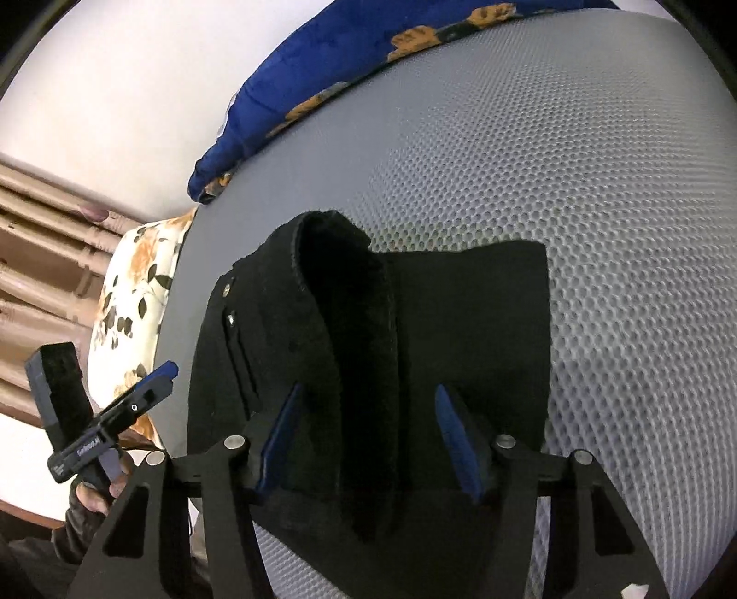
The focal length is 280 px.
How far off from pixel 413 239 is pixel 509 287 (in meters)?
0.066

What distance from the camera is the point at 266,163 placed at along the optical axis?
1.226ft

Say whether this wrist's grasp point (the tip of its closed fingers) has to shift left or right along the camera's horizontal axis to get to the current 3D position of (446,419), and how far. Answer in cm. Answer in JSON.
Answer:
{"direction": "right", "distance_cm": 2.8}

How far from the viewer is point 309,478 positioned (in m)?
0.118

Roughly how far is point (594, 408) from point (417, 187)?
16.0 cm

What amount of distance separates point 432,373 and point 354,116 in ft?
0.890

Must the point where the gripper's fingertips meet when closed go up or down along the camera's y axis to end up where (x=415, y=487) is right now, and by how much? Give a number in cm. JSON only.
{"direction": "down", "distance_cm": 4.5}

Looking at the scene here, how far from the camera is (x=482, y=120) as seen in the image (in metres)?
0.150

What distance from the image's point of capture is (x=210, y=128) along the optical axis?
0.457 meters

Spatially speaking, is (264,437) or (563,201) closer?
(264,437)

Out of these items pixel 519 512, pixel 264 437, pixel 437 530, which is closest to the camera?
pixel 519 512

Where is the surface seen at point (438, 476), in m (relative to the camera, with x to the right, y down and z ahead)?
(0.032, 0.074, 0.110)

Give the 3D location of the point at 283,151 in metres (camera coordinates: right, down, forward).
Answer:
(-0.119, -0.228, 0.345)

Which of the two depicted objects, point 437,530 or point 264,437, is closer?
point 264,437

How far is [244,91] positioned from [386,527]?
1.666ft

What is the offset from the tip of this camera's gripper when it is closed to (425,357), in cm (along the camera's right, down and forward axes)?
(2.6, -1.5, 0.1)

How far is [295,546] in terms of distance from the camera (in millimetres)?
133

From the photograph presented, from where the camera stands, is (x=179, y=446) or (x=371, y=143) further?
(x=179, y=446)

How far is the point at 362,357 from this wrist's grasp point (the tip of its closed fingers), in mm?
16

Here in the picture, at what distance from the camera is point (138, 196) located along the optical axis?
0.685m

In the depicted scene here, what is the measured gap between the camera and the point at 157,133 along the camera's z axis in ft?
1.461

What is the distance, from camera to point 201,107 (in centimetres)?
39.6

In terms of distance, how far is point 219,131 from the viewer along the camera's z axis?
14.97 inches

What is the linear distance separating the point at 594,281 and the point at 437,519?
12.7 cm

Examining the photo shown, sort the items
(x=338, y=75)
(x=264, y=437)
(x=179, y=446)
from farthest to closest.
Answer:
1. (x=179, y=446)
2. (x=338, y=75)
3. (x=264, y=437)

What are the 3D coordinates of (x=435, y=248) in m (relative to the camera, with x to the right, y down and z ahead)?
(0.037, -0.035, 0.150)

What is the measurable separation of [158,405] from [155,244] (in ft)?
1.385
